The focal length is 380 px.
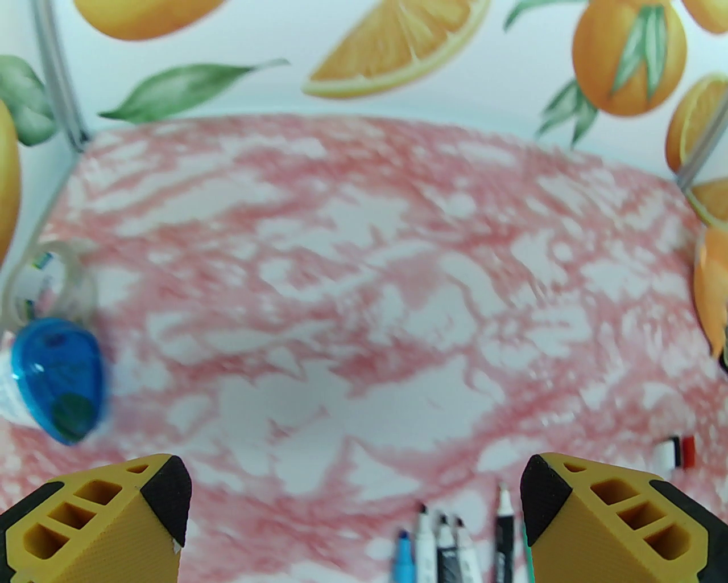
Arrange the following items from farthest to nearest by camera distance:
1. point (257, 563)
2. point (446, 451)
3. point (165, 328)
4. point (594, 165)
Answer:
point (594, 165)
point (165, 328)
point (446, 451)
point (257, 563)

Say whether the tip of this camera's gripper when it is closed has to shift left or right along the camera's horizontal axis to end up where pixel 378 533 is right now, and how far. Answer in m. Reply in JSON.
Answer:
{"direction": "right", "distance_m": 0.022}

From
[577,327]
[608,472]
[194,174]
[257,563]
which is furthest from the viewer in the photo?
[194,174]

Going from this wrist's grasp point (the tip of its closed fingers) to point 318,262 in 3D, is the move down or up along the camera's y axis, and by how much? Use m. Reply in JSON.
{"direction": "up", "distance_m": 0.074}

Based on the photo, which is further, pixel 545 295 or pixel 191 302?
pixel 545 295

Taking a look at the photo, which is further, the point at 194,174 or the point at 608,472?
the point at 194,174

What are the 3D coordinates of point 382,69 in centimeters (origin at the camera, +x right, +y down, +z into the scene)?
(3.9, -30.3, 45.6)

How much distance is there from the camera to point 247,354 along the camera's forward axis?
295mm

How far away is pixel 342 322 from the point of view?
0.320 m

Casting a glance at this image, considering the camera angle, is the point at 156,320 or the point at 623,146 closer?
the point at 156,320

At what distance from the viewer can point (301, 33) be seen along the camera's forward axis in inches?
15.87

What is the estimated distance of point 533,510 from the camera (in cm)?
8.2

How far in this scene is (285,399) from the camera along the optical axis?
0.279 meters

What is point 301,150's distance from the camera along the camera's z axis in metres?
0.433

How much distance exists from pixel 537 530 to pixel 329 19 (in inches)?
20.42

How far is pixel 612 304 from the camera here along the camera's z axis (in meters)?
0.363

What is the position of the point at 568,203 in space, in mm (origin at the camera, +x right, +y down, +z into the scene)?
(288, -120, 445)

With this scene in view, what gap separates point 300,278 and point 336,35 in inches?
12.82

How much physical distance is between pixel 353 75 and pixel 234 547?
54.4 cm

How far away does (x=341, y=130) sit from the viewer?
46.5cm

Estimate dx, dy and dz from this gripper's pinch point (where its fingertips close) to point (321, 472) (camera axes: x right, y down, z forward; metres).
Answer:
(-0.018, 0.083, 0.161)

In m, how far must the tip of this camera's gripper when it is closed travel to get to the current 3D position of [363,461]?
0.186

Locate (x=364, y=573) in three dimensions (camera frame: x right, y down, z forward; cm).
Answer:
(0.7, 19.7, 21.4)

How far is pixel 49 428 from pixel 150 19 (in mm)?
483

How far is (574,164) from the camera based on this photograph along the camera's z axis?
50.4cm

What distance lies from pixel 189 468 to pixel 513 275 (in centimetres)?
34.3

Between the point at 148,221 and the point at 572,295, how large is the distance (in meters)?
0.457
